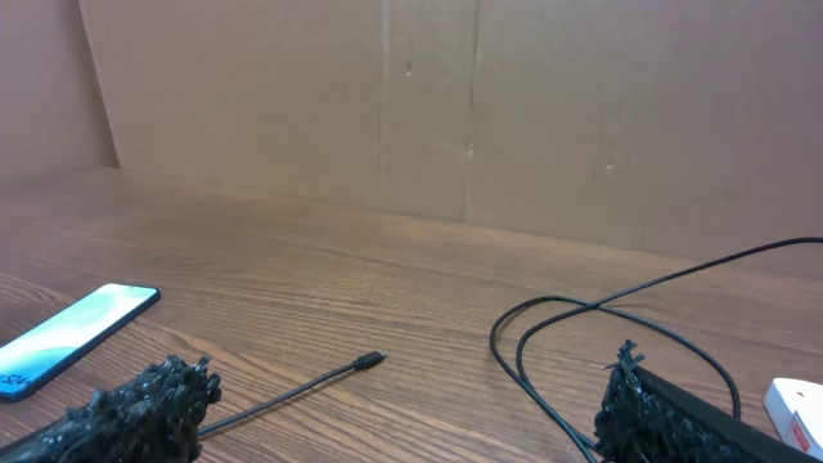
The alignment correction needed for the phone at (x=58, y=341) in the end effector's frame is 32.7 cm to the left and 18.4 cm down.
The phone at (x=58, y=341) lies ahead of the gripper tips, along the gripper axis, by 23.3 cm.
